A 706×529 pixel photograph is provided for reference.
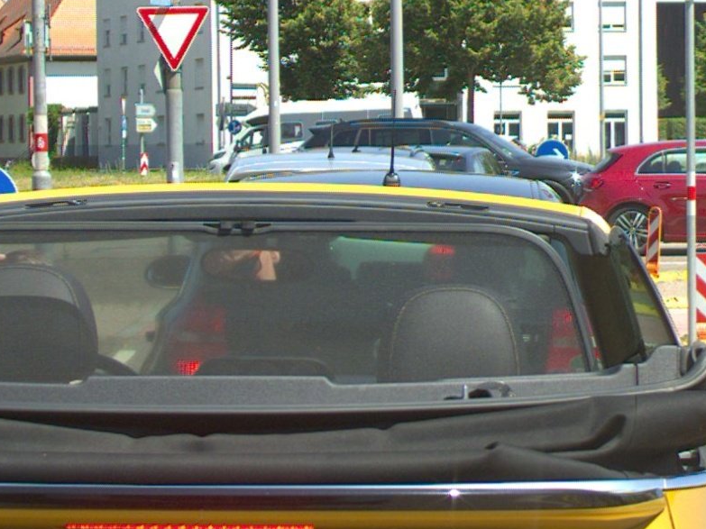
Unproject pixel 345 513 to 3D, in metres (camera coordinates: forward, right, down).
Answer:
(3.63, -0.01, 0.29)

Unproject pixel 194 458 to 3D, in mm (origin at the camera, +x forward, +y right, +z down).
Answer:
(3782, -193, 235)

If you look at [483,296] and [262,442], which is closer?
[262,442]

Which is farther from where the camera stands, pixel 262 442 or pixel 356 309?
pixel 356 309

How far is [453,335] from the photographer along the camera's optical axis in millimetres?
4637

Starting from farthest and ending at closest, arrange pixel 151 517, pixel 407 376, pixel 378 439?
1. pixel 407 376
2. pixel 378 439
3. pixel 151 517

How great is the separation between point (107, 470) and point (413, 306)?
876mm

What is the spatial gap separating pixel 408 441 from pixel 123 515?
15.8 inches

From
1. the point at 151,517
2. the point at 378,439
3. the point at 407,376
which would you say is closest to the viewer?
the point at 151,517

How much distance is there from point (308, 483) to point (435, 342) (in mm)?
1007

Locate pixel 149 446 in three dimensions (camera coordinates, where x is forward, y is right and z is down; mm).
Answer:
(3763, -247, 219)

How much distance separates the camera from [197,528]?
3.64 m

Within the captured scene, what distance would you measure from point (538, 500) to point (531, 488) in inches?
0.7

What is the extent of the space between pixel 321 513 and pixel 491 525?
0.21 m

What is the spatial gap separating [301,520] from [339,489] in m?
0.09

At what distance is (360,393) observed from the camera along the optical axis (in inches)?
183

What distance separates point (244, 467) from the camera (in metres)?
3.68

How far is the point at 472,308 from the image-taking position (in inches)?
183

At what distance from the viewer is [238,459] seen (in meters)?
3.74

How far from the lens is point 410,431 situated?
3836 mm

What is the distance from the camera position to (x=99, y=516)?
11.8 ft

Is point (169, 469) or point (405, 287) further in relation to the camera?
point (405, 287)

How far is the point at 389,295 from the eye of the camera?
4.65 m
